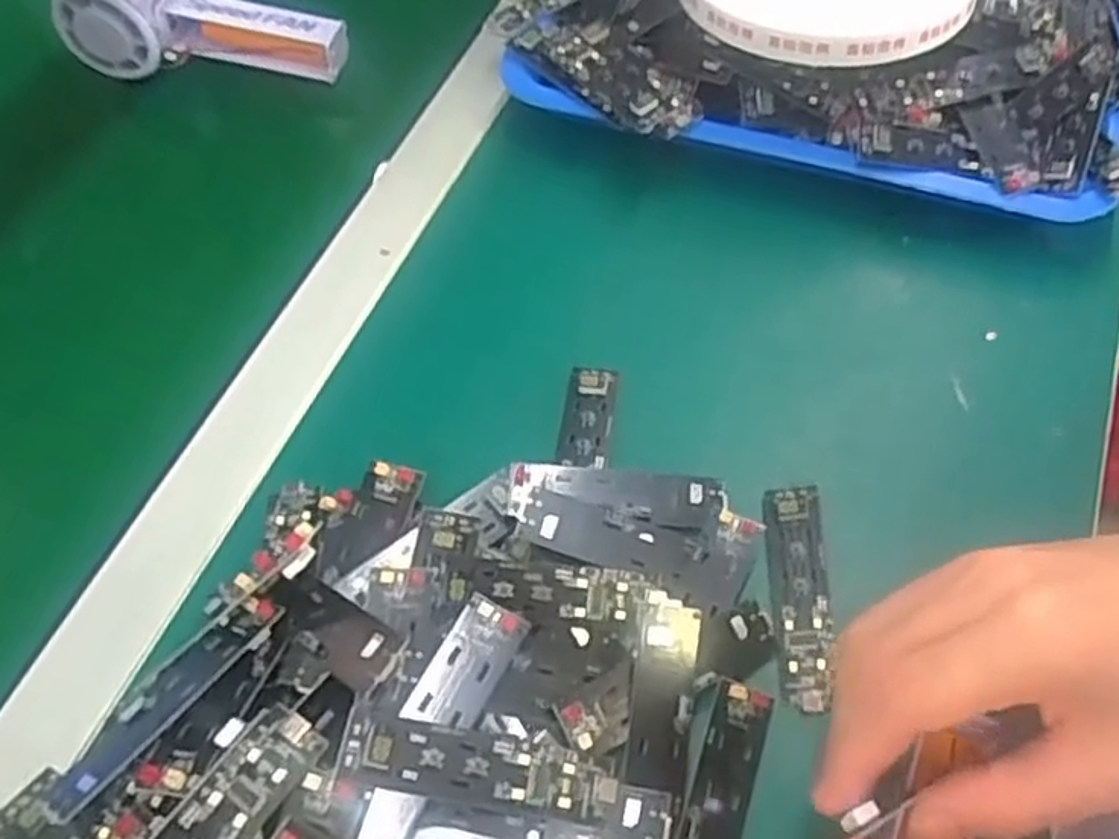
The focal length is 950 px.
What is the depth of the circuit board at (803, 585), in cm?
38.4
